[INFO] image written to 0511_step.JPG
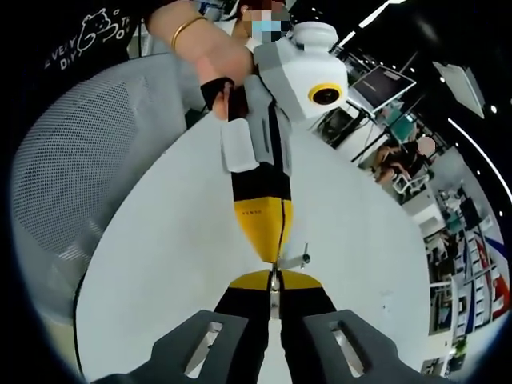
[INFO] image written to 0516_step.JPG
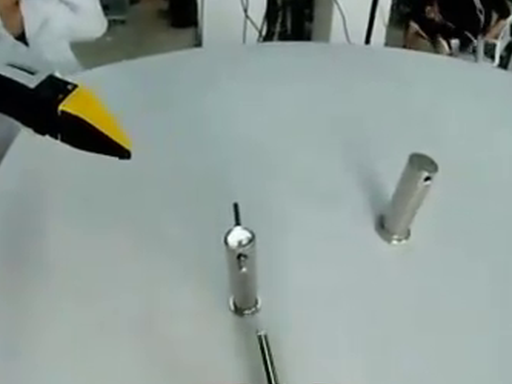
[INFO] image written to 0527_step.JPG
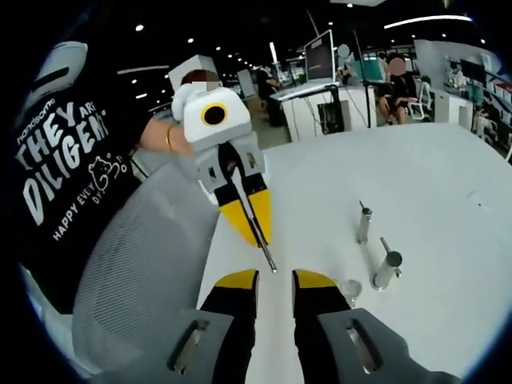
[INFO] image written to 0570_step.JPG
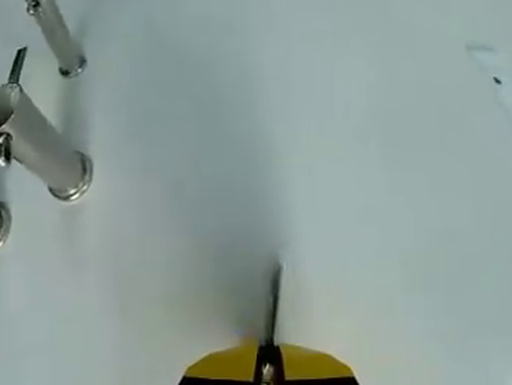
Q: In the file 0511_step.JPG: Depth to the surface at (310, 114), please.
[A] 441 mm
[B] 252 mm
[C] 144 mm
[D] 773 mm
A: C
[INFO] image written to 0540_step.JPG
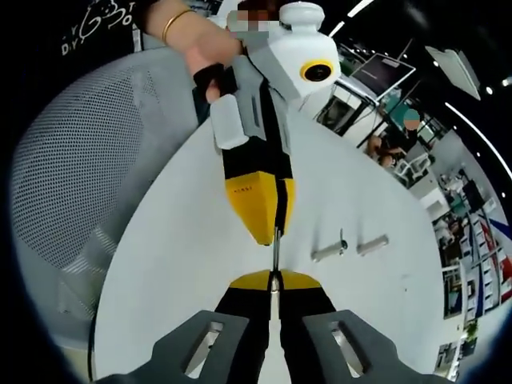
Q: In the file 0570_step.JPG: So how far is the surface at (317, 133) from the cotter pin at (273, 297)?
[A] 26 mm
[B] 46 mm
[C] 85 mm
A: C
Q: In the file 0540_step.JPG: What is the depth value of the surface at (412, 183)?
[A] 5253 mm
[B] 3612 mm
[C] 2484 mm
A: C
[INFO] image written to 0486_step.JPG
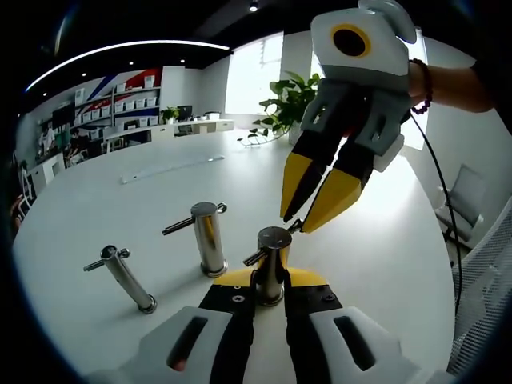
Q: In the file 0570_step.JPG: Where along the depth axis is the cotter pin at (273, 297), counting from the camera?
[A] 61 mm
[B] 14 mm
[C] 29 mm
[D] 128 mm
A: D
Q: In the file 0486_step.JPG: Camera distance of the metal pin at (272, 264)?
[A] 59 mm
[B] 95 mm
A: B
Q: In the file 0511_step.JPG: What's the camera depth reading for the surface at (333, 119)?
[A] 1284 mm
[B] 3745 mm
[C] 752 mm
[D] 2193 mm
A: D
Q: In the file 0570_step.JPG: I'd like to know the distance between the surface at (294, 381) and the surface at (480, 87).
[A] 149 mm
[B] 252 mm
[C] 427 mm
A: B
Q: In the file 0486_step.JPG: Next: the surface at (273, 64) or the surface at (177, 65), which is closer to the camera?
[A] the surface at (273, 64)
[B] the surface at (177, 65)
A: A
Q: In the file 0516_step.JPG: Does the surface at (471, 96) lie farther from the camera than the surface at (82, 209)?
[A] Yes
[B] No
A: A
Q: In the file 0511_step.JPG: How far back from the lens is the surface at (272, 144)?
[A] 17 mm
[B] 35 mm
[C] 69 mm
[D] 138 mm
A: D
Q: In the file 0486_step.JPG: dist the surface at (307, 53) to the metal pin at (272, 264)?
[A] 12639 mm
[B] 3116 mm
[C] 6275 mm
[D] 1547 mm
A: B
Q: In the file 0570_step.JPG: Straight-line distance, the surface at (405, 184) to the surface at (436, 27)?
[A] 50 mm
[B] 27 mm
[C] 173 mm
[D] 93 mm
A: C
